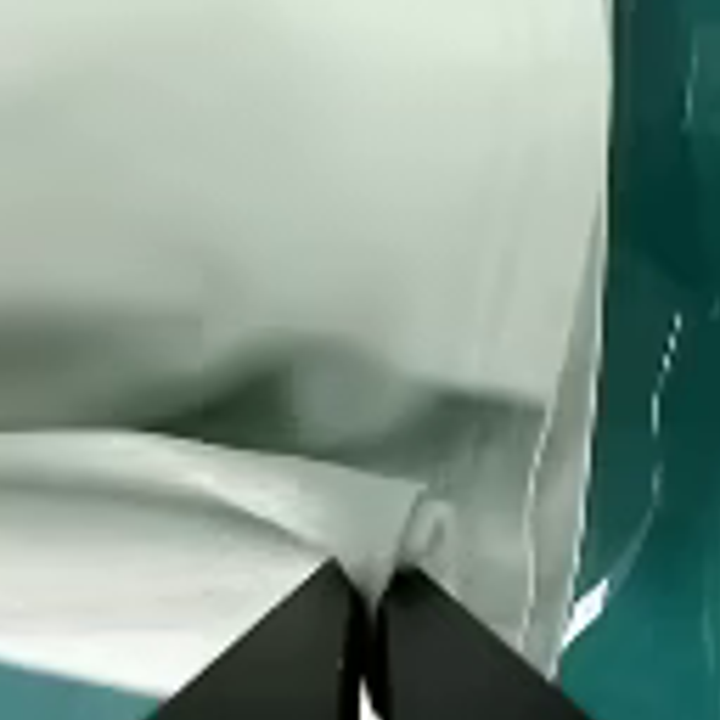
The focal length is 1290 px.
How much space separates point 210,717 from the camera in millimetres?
115

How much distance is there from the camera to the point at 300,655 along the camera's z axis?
5.15 inches

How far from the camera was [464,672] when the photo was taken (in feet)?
0.413

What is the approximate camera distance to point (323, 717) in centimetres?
12.4

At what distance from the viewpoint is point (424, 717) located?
119 mm

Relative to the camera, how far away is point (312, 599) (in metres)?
0.147

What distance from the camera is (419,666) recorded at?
0.128 metres

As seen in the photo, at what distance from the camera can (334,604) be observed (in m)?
0.145

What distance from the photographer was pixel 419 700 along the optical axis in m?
0.122
